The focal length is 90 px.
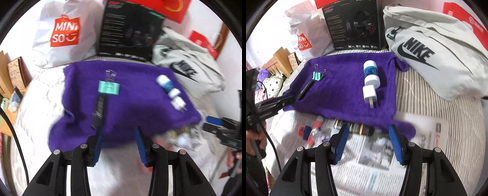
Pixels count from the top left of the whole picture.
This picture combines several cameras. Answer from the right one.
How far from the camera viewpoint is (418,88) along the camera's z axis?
0.220m

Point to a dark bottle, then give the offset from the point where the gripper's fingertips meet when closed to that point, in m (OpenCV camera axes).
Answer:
[356,128], offset (-0.025, 0.014, 0.046)

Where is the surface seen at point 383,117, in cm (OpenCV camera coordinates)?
(2.4, 2.5, 15.0)

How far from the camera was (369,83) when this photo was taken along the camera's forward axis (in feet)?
0.676

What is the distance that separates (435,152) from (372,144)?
0.127 meters

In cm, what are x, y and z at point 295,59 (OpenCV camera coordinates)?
(-62.7, -37.1, 54.1)

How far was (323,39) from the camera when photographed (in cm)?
29.9

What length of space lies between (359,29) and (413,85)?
27.0 centimetres

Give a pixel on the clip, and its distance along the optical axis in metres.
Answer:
(317, 76), 0.263 metres

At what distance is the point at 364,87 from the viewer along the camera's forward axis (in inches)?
7.79

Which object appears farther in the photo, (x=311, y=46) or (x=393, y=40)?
(x=311, y=46)

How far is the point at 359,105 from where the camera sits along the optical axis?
20.7 centimetres

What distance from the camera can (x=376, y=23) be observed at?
229mm

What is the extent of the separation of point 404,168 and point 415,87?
196 mm

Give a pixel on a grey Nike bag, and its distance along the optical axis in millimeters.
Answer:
[435, 60], 155 millimeters

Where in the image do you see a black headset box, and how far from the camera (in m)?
(353, 25), 0.249 m

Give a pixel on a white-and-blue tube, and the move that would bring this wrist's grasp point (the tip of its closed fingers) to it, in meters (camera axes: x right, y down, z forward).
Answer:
(371, 74), offset (0.005, -0.102, 0.075)

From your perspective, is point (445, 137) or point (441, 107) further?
point (441, 107)

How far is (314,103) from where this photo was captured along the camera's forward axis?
0.225 metres

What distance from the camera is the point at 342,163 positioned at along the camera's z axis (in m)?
0.149

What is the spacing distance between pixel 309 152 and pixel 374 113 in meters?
0.146

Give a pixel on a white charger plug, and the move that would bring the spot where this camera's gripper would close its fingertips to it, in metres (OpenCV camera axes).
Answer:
(369,94), offset (0.000, -0.053, 0.057)

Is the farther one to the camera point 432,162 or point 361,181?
point 361,181
